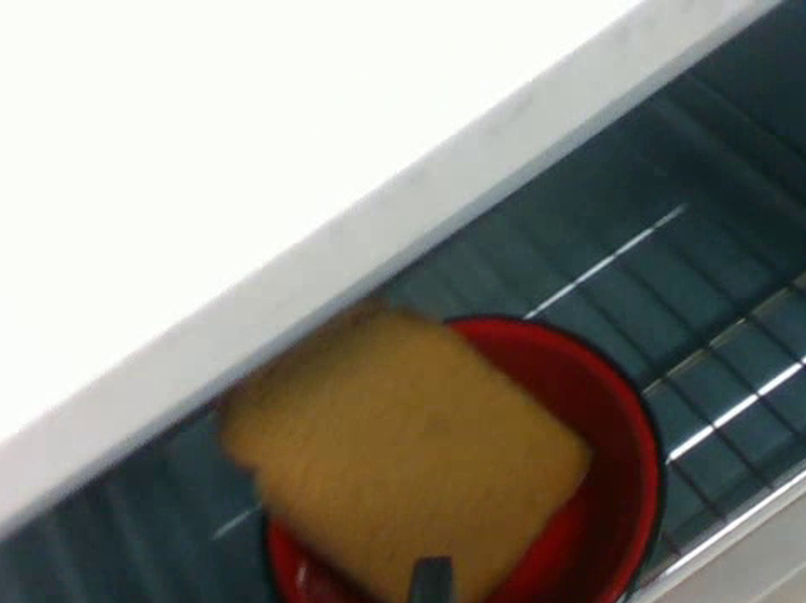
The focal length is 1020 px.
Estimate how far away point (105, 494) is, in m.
0.54
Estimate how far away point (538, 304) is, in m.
0.55
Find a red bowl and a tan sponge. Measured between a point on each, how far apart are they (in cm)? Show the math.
Red bowl: at (566, 583), depth ≈ 40.4 cm
Tan sponge: at (382, 438), depth ≈ 39.8 cm
Difference across the image ≈ 9.2 cm
Depth difference = 40.4 − 39.8 = 0.6 cm
Straight-line distance = √(difference across the image² + depth difference²) = √(9.2² + 0.6²) = 9.2 cm
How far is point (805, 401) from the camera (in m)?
0.47
